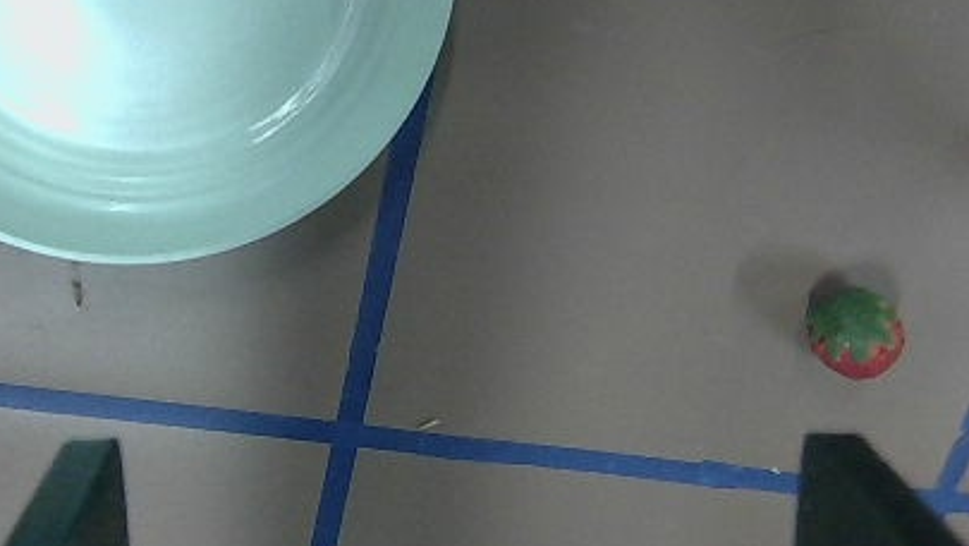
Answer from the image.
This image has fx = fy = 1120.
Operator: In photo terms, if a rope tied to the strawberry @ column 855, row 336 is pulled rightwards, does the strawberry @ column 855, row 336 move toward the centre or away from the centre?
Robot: away from the centre
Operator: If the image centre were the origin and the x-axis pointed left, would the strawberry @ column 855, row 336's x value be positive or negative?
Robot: negative
